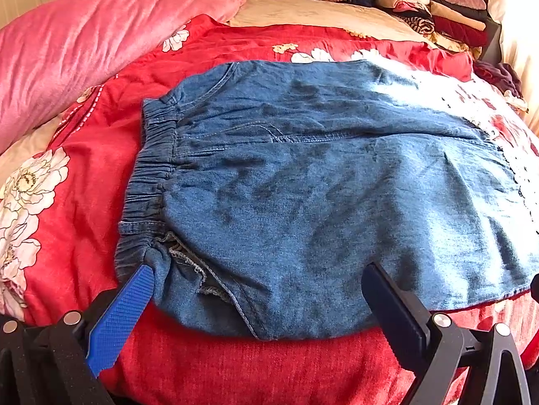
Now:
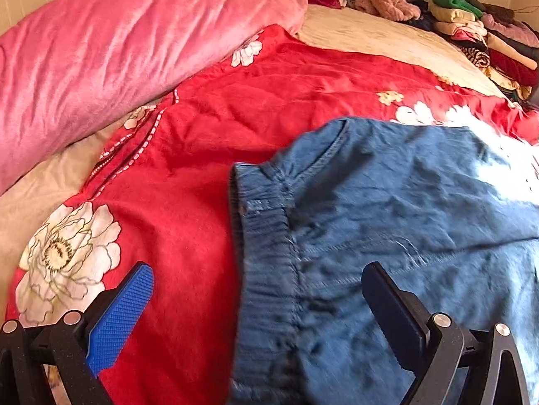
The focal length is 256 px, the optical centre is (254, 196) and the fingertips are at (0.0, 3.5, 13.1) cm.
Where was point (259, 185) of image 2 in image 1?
[158, 108]
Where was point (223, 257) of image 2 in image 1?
[131, 156]
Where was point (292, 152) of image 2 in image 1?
[181, 84]
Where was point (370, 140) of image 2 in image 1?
[252, 73]
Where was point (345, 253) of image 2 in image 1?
[213, 136]
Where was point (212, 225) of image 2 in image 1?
[128, 141]
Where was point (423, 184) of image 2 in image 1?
[301, 96]
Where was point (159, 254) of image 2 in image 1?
[90, 162]
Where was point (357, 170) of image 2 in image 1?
[230, 88]
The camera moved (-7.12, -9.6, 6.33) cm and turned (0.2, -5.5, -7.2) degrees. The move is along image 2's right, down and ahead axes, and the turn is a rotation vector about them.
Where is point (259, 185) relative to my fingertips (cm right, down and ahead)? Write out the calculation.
Same point in image 1: (158, 108)
Lens distortion: too large to triangulate
Estimated depth ≈ 19.7 cm
Right of the camera = (x - centre x) * depth / focal length = (259 - 254) * 19.7 / 256 = 0.4 cm
Down from the camera = (y - centre y) * depth / focal length = (185 - 196) * 19.7 / 256 = -0.8 cm
Offset = (right, down, depth) - fingertips = (0.4, -0.8, 19.7) - (0.0, 3.5, 13.1) = (0.4, -4.3, 6.6) cm
Between the fingers? no
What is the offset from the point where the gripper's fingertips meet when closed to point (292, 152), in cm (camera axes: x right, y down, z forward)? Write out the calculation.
Same point in image 1: (181, 84)
Lens distortion: too large to triangulate
Estimated depth ≈ 20.6 cm
Right of the camera = (x - centre x) * depth / focal length = (292 - 254) * 20.6 / 256 = 3.1 cm
Down from the camera = (y - centre y) * depth / focal length = (152 - 196) * 20.6 / 256 = -3.5 cm
Offset = (right, down, depth) - fingertips = (3.1, -3.5, 20.6) - (0.0, 3.5, 13.1) = (3.1, -7.0, 7.5) cm
Between the fingers? no
